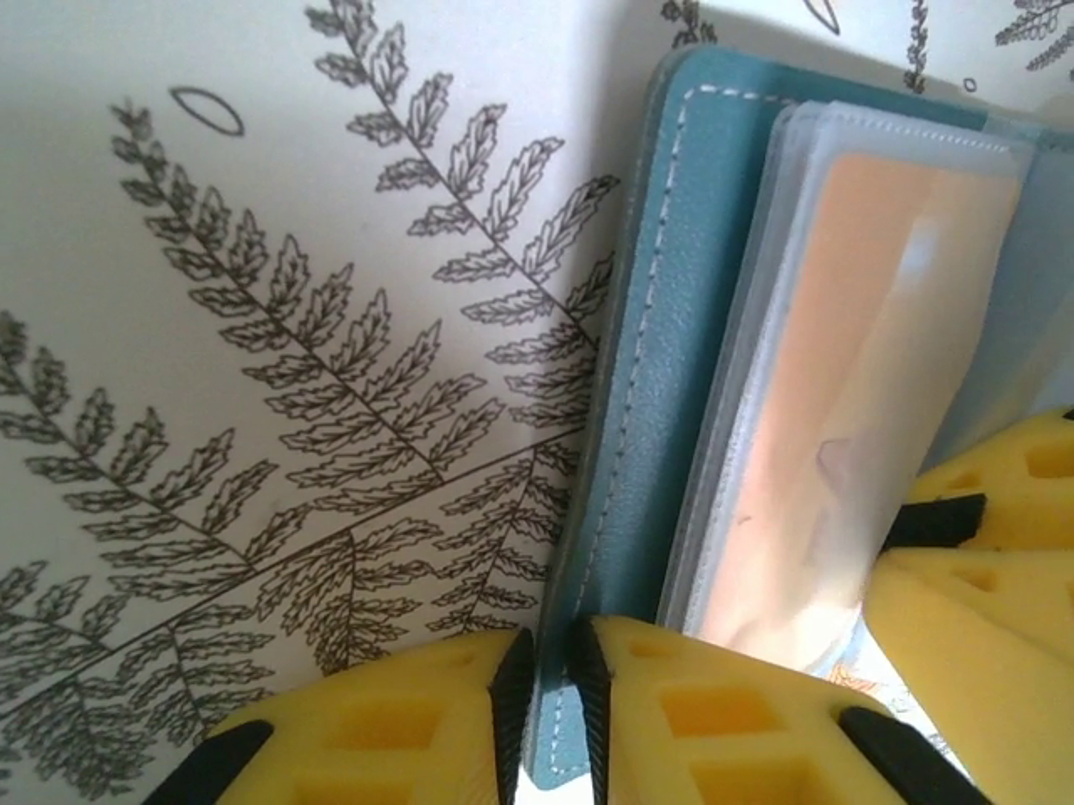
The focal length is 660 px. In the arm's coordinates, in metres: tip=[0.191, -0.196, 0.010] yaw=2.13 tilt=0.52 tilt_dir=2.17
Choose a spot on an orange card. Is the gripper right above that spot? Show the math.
Orange card: at (875, 386)
Going straight down, the gripper lands at: (555, 642)
Offset right in the picture ≈ 0.043 m
Offset up in the picture ≈ 0.035 m
Picture right, in the arm's axes = (cos(yaw), sin(yaw)) = (cos(2.13), sin(2.13)) = (-0.531, 0.848)
Picture up, in the arm's axes = (-sin(yaw), cos(yaw)) = (-0.848, -0.531)
Move = offset right · picture right + offset up · picture up = 0.043 · (-0.531, 0.848) + 0.035 · (-0.848, -0.531) = (-0.053, 0.018) m
Goal = tip + move = (0.191, -0.196) + (-0.053, 0.018) = (0.138, -0.178) m
Distance to move = √((-0.053)² + 0.018²) = 0.056 m
Lined up (within 0.02 m)? 0.056 ≥ 0.02, so no
